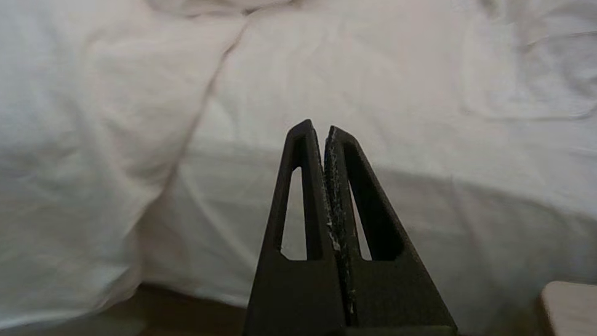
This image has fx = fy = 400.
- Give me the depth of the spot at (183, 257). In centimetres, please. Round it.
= 45
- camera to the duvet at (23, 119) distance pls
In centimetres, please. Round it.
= 31
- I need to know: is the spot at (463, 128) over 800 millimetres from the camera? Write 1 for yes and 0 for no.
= 0
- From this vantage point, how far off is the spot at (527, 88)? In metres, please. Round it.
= 0.40
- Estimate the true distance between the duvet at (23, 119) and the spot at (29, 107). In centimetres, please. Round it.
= 1
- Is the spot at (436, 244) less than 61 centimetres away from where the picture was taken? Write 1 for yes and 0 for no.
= 1
